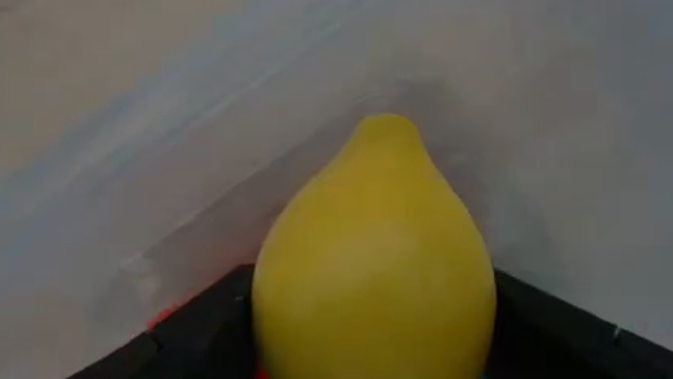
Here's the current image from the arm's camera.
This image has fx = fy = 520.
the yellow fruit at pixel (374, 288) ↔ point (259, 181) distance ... 7.0cm
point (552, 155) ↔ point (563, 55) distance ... 2.7cm
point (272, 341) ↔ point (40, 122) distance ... 9.4cm
